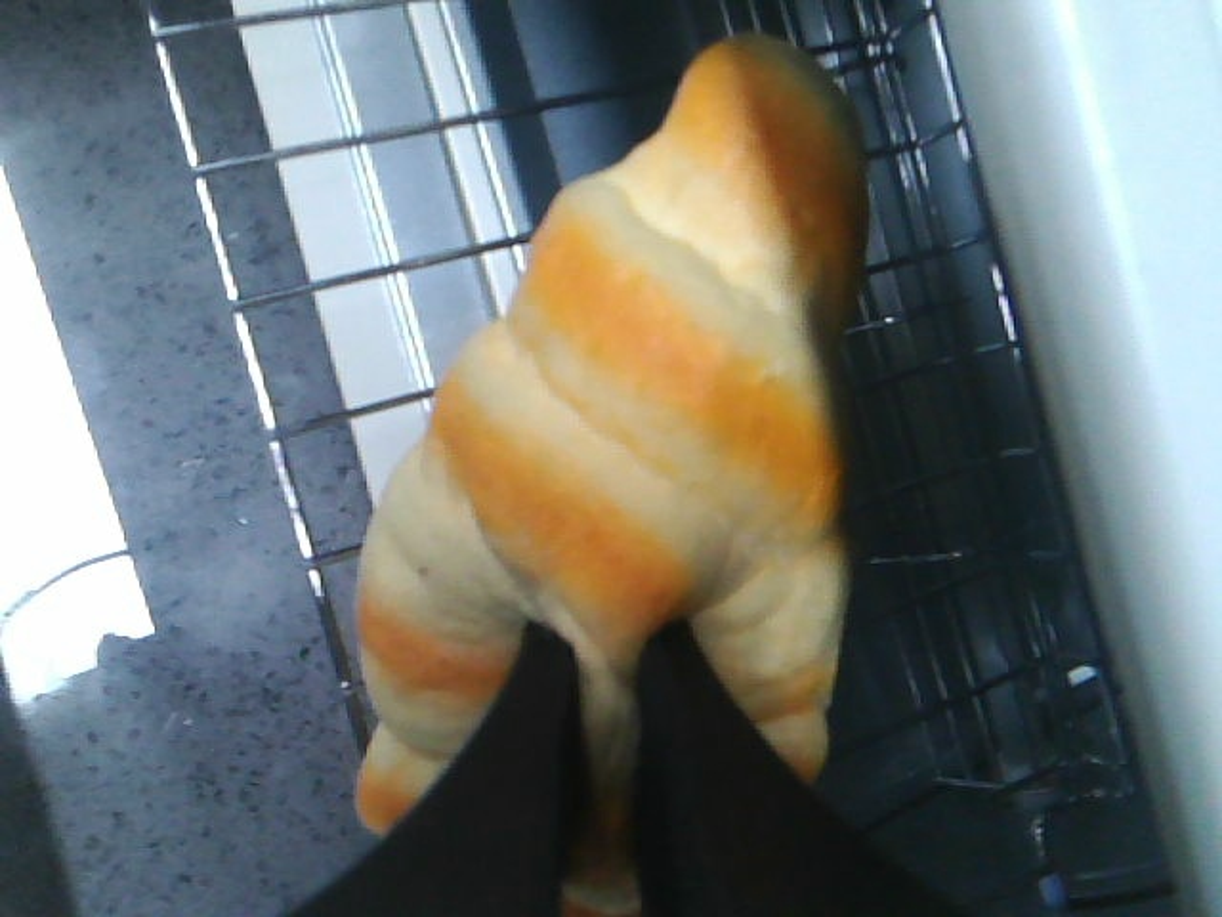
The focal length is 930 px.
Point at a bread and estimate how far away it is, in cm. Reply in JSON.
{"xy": [621, 472], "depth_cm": 10.6}
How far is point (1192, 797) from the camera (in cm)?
8.3
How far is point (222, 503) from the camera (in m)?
0.218
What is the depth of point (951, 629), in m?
0.251
